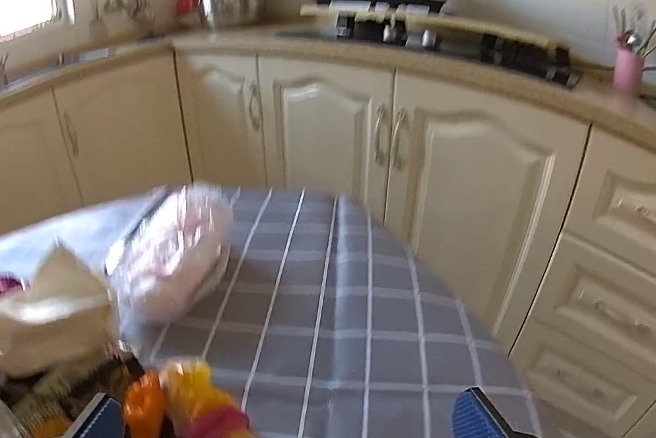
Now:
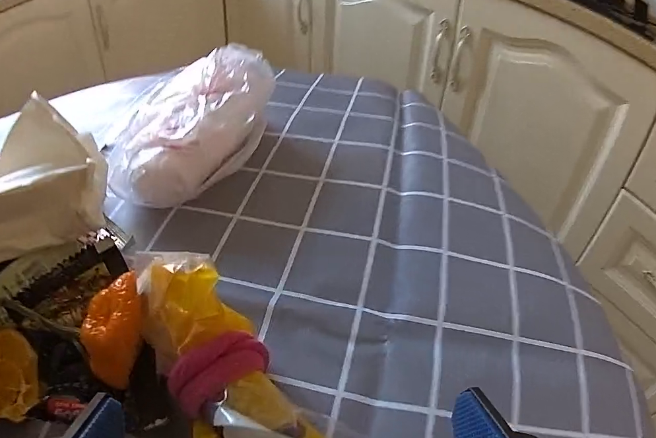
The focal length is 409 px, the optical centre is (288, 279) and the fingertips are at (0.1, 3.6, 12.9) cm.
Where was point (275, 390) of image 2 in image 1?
out of view
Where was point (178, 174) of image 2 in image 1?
[170, 297]
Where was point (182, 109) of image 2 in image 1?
[166, 245]
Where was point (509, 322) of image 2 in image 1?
[420, 378]
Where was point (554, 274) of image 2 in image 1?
[458, 337]
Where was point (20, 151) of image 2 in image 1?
[48, 285]
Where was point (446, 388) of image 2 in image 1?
[373, 428]
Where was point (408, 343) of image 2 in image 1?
[345, 401]
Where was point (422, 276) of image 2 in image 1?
[353, 352]
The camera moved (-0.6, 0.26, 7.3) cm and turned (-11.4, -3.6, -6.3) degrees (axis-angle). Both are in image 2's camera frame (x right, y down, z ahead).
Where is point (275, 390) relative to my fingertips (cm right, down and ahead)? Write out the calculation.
In image 1: out of view, so can't triangulate
Depth by eye ≈ 12.2 cm
Right of the camera = (x - centre x) × depth / focal length = (275 - 288) × 12.2 / 409 = -0.4 cm
Down from the camera = (y - centre y) × depth / focal length = (390 - 279) × 12.2 / 409 = 3.3 cm
Offset = (right, down, depth) - fingertips = (-0.4, 3.3, 12.2) - (0.1, 3.6, 12.9) = (-0.5, -0.3, -0.7) cm
Between the fingers? yes
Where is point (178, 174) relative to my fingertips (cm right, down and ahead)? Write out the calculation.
In image 1: (170, 297)
Lens distortion: too large to triangulate
Depth by eye ≈ 18.4 cm
Right of the camera ≈ -5.2 cm
Down from the camera ≈ -5.0 cm
Offset = (right, down, depth) - fingertips = (-5.2, -5.0, 18.4) - (0.1, 3.6, 12.9) = (-5.3, -8.6, 5.5) cm
Between the fingers? no
